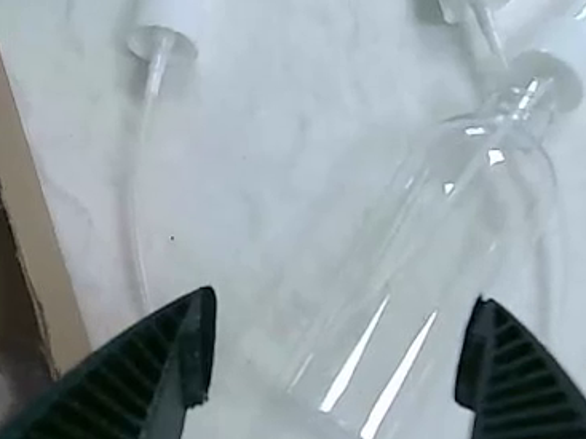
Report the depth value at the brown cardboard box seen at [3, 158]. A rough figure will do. 20 centimetres.
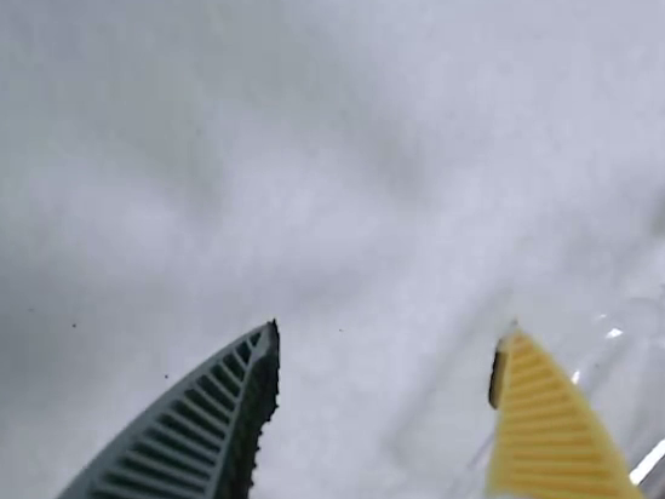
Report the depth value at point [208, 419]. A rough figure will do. 9 centimetres.
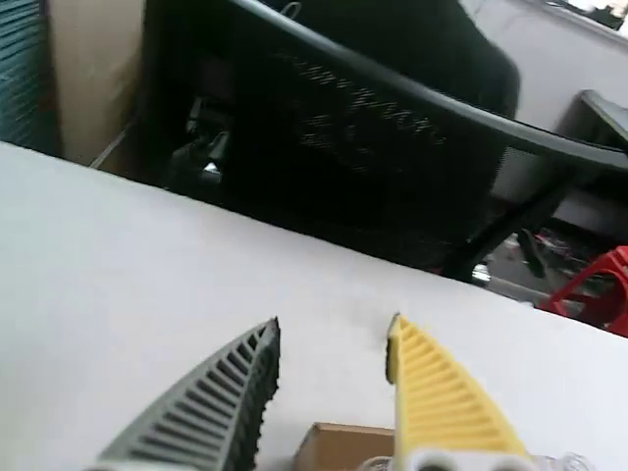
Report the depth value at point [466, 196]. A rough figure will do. 59 centimetres.
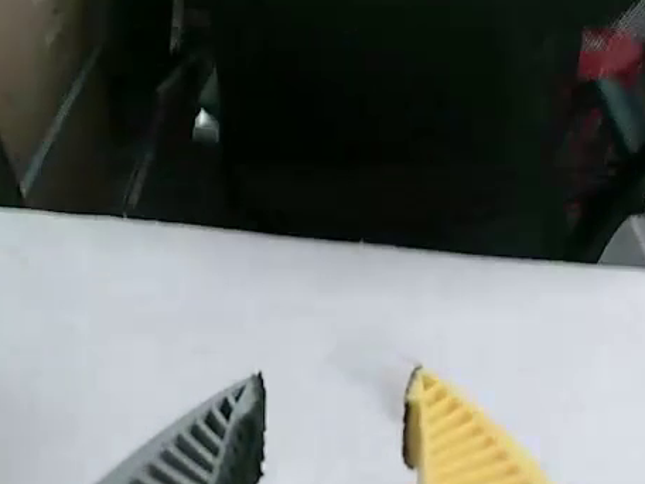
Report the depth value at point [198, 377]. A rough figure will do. 35 centimetres.
